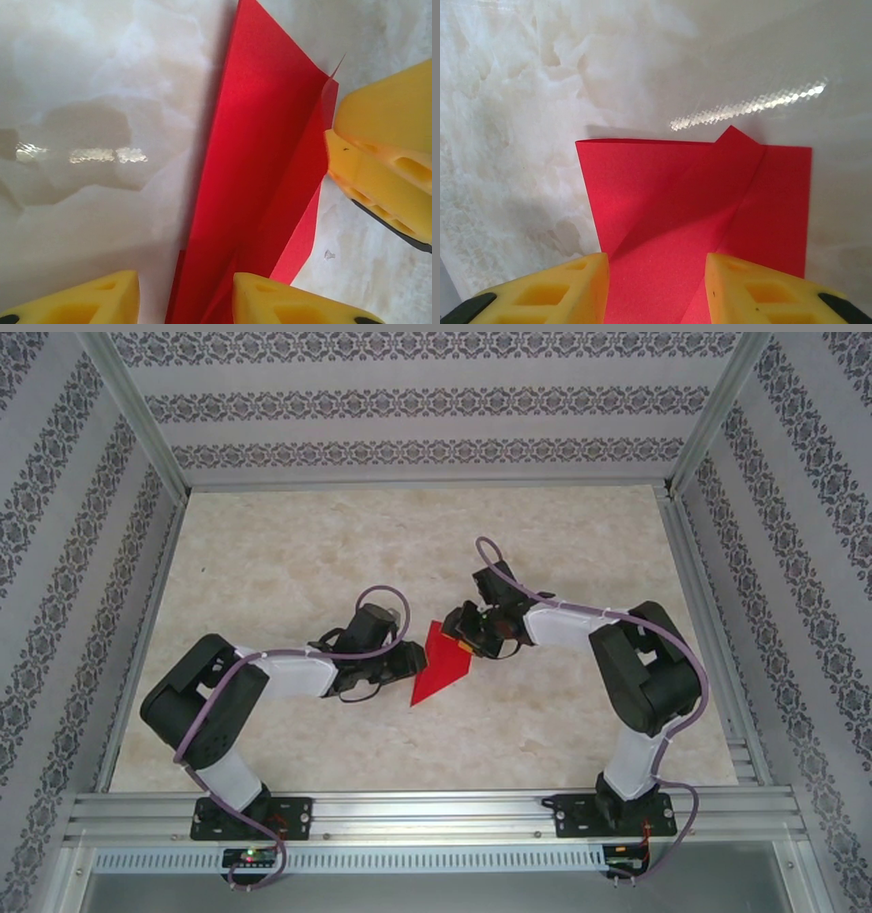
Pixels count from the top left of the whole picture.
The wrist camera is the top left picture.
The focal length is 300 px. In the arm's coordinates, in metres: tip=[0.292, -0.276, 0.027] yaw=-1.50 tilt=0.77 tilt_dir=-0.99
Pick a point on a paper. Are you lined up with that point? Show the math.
Paper: pixel (258, 181)
Spot straight below the gripper: (160, 271)
Gap right in the picture ≈ 0.050 m
Gap up in the picture ≈ 0.029 m
Picture right, in the arm's axes = (cos(yaw), sin(yaw)) = (cos(-1.50), sin(-1.50)) = (0.071, -0.997)
Picture up, in the arm's axes = (-sin(yaw), cos(yaw)) = (0.997, 0.071)
Move = gap right * picture right + gap up * picture up = 0.050 * (0.071, -0.997) + 0.029 * (0.997, 0.071) = (0.032, -0.048) m
Goal = tip + move = (0.292, -0.276) + (0.032, -0.048) = (0.324, -0.324) m
Length of the move = sqrt(0.032^2 + (-0.048)^2) = 0.058 m
Lined up (within 0.02 m)? 0.058 >= 0.02, so no
